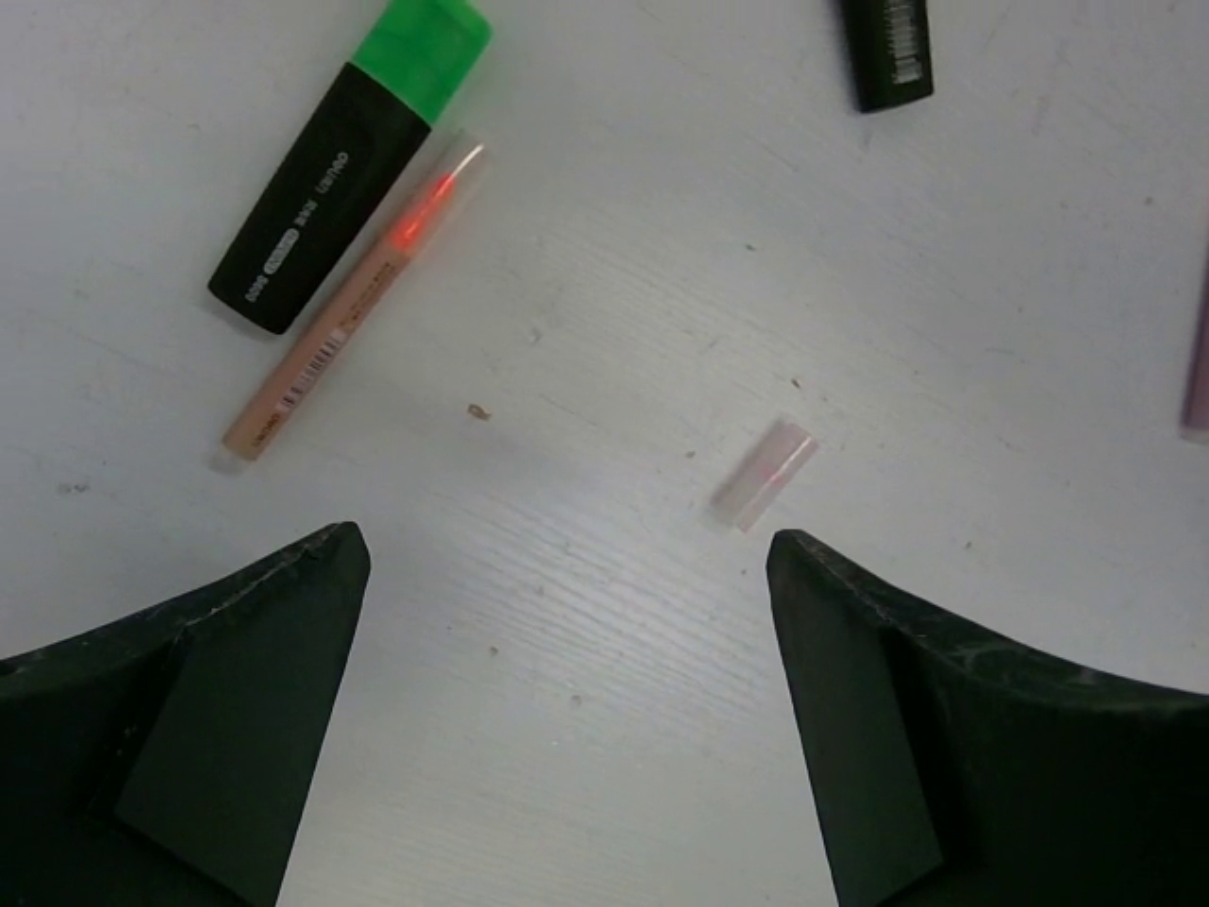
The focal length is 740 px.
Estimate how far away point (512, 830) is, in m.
0.261
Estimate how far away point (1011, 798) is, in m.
0.064
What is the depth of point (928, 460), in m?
0.264
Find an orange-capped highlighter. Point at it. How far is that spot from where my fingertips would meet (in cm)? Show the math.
Where the fingertips would meet: at (563, 544), depth: about 14.9 cm
Orange-capped highlighter: at (459, 169), depth: about 21.8 cm
Ahead = object depth - fingertip depth = 21.8 - 14.9 = 6.9 cm
Right of the fingertips: about -3.3 cm
Down from the fingertips: about -10.3 cm
Straight-line distance = sqrt(ahead^2 + right^2 + down^2) = sqrt(6.9^2 + (-3.3)^2 + (-10.3)^2) = 12.8 cm
